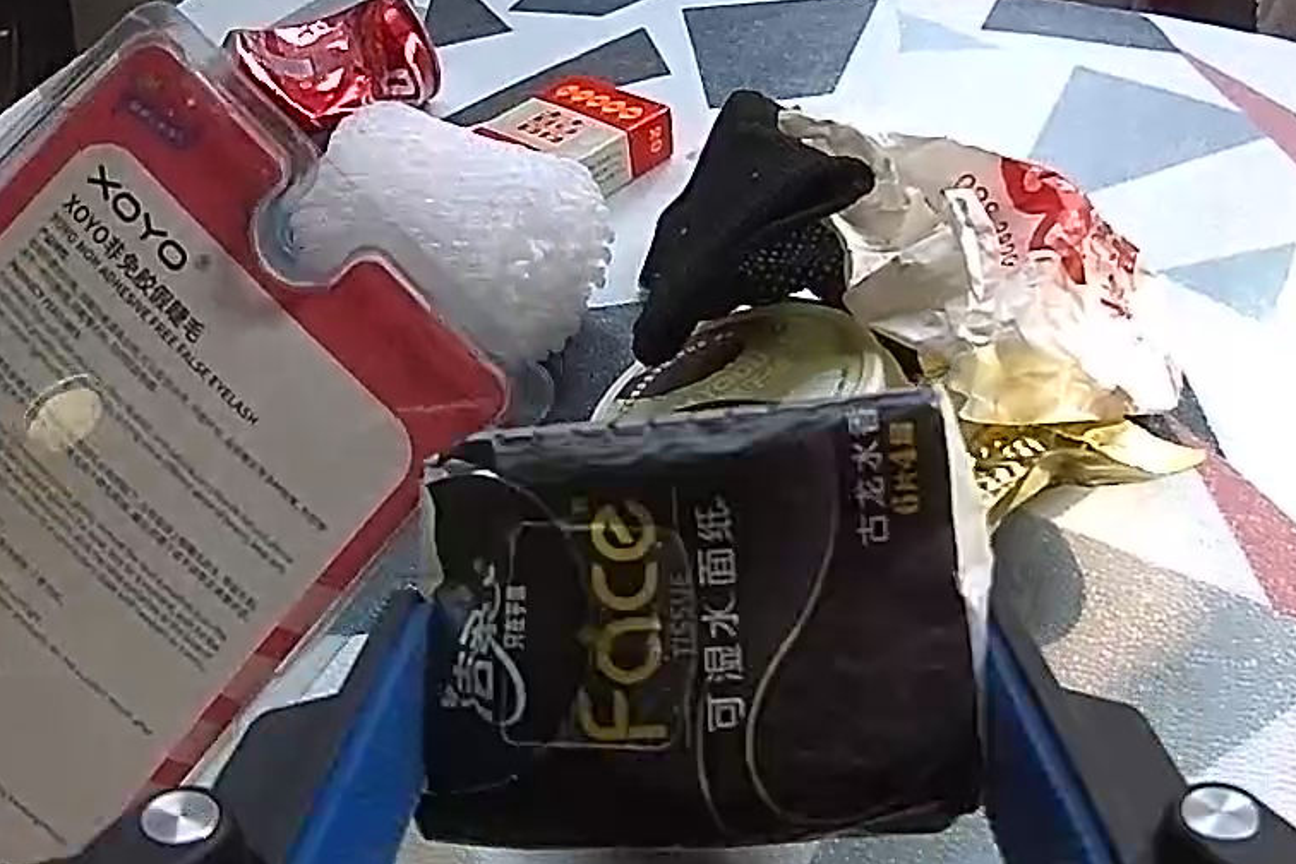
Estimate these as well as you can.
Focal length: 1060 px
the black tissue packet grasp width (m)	0.057
